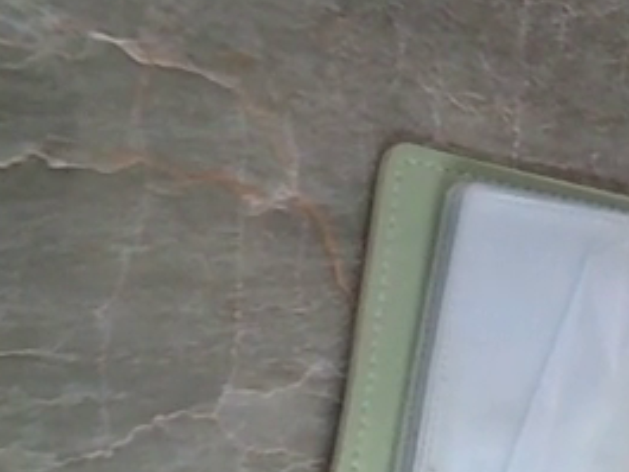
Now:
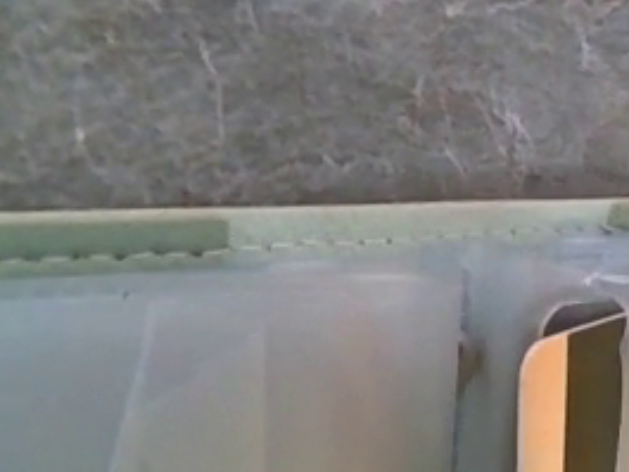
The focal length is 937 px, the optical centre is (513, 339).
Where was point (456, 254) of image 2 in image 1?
out of view
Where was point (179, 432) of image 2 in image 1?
[606, 272]
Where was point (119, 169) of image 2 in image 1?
[603, 171]
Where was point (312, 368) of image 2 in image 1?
out of view
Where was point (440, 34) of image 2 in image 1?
out of view
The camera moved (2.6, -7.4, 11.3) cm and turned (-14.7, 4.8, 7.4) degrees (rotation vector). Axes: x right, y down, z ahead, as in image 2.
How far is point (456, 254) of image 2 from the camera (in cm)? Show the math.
In image 1: out of view, so can't triangulate
Depth: about 9.4 cm
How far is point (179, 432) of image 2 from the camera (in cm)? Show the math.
In image 1: (606, 272)
Lens distortion: small
Corrected for the turn = (606, 272) rotated by (14.7, -4.8, -7.4) degrees = (504, 15)
Parallax in y = 15 - 432 = -417 px
Pixels from centre = 15 - 339 = -324 px
Depth = (focal length * move down - pixels from centre * move ahead) / parallax = (937 * (-7.4) - (-324) * 11.3) / (-417) = (-6933.8 - (-3661.2)) / (-417) = -3272.6 / (-417) = 7.8 cm
